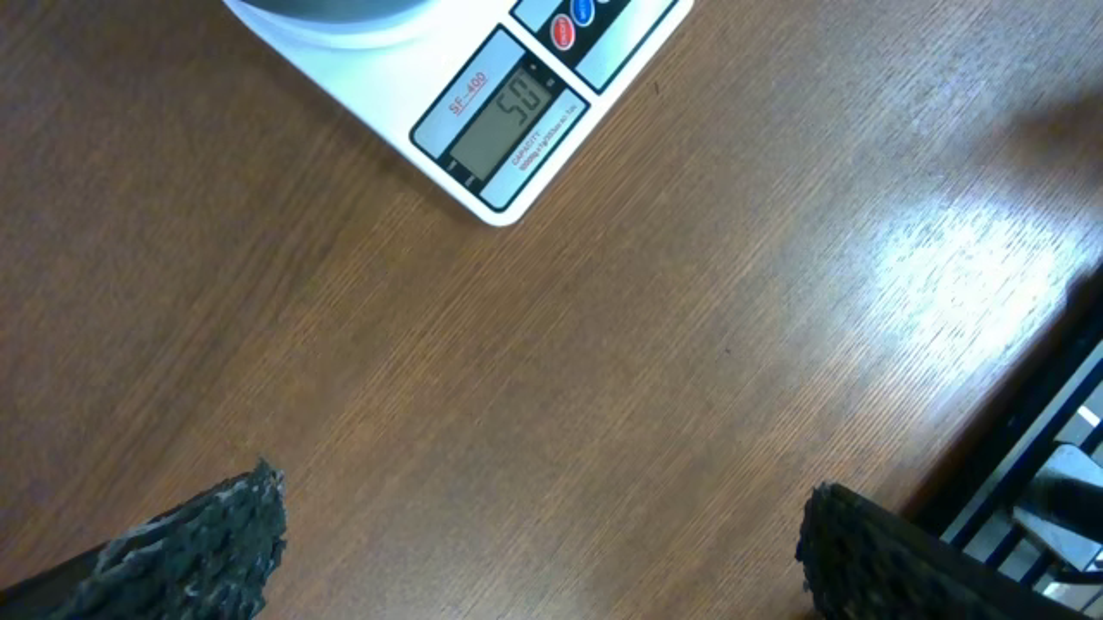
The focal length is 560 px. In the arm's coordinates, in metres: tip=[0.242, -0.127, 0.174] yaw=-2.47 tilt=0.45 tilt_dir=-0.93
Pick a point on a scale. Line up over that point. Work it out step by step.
Scale: pixel (485, 80)
Where the gripper would land: (544, 375)
Gap right in the picture ≈ -0.029 m
Gap up in the picture ≈ 0.138 m
Picture right, in the arm's axes = (cos(yaw), sin(yaw)) = (cos(-2.47), sin(-2.47)) = (-0.783, -0.622)
Picture up, in the arm's axes = (-sin(yaw), cos(yaw)) = (0.622, -0.783)
Move = gap right × picture right + gap up × picture up = -0.029 × (-0.783, -0.622) + 0.138 × (0.622, -0.783) = (0.109, -0.090) m
New position = tip + move = (0.242, -0.127) + (0.109, -0.090) = (0.351, -0.217) m
Length of the move = √(0.109² + (-0.090)²) = 0.141 m
Lined up before the move (within 0.02 m)? 0.141 ≥ 0.02, so no
